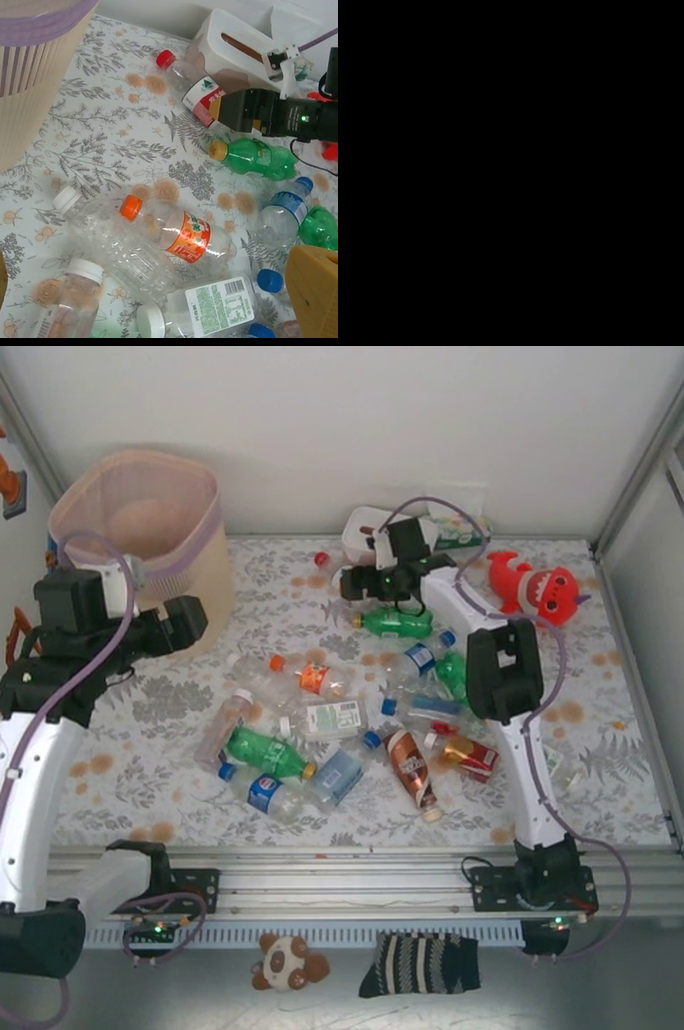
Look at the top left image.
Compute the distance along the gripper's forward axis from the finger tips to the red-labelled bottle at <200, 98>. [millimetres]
~420 millimetres

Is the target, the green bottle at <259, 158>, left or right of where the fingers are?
right

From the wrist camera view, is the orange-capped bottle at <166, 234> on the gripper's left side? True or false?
false

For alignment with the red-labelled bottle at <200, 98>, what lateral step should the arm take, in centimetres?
9.2 centimetres to the right

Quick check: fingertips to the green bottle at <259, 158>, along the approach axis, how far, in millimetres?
~374 millimetres

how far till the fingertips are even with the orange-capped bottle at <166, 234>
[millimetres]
~241 millimetres

